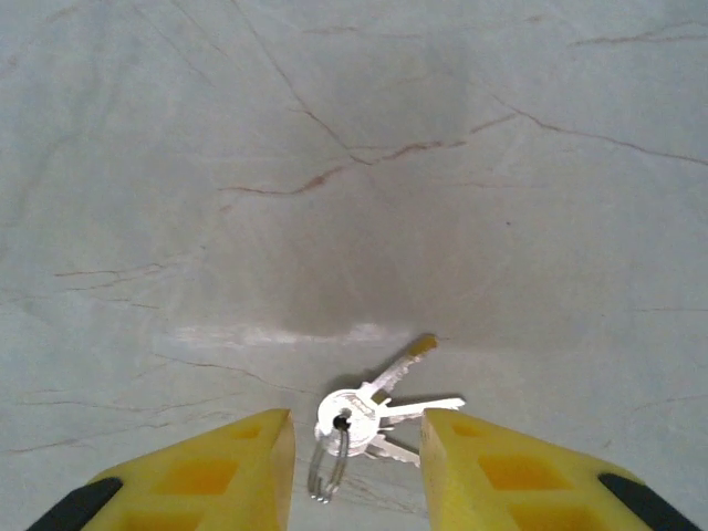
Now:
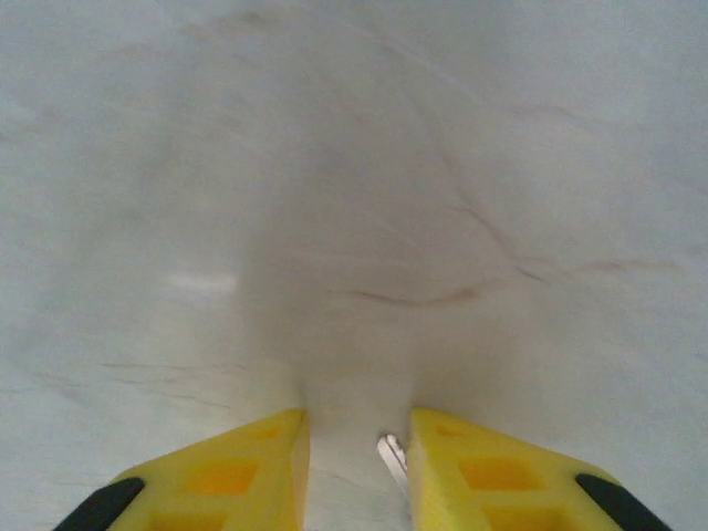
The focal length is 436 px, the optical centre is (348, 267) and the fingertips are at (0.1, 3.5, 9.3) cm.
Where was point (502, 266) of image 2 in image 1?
[340, 155]
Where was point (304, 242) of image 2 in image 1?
[196, 150]
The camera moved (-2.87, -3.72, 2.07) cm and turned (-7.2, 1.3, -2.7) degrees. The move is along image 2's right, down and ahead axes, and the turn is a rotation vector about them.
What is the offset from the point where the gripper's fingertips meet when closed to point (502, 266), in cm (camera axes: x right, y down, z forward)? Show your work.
Match in image 1: (340, 155)
Lens distortion: small
With the camera's turn undone = (340, 155) rotated by (7.2, -1.3, 2.7) degrees = (336, 94)
Parallax in y = 94 − 266 = -172 px
Pixels from centre = 94 − 267 = -173 px
Depth = (focal length × move down − pixels from centre × move ahead) / parallax = (436 × (-3.72) − (-173) × 2.07) / (-172) = (-1621.92 − (-358.11)) / (-172) = -1263.81 / (-172) = 7.3 cm
Right of the camera = (x − centre x) × depth / focal length = (502 − 348) × 7.3 / 436 = 2.6 cm
Down from the camera = (y − centre y) × depth / focal length = (266 − 267) × 7.3 / 436 = 0.0 cm
From the fingertips = (right, down, depth) − fingertips = (2.6, 0.0, 7.3) − (0.1, 3.5, 9.3) = (2.5, -3.5, -2.0) cm
Between the fingers? no
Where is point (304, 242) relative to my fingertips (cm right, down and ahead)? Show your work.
Match in image 1: (196, 150)
Lens distortion: small
With the camera's turn undone = (196, 150) rotated by (7.2, -1.3, 2.7) degrees = (185, 80)
Parallax in y = 80 − 242 = -162 px
Pixels from centre = 80 − 267 = -187 px
Depth = (focal length × move down − pixels from centre × move ahead) / parallax = (436 × (-3.72) − (-187) × 2.07) / (-162) = (-1621.92 − (-387.09)) / (-162) = -1234.83 / (-162) = 7.6 cm
Right of the camera = (x − centre x) × depth / focal length = (304 − 348) × 7.6 / 436 = -0.8 cm
Down from the camera = (y − centre y) × depth / focal length = (242 − 267) × 7.6 / 436 = -0.4 cm
From the fingertips = (right, down, depth) − fingertips = (-0.8, -0.4, 7.6) − (0.1, 3.5, 9.3) = (-0.9, -3.9, -1.7) cm
Between the fingers? no
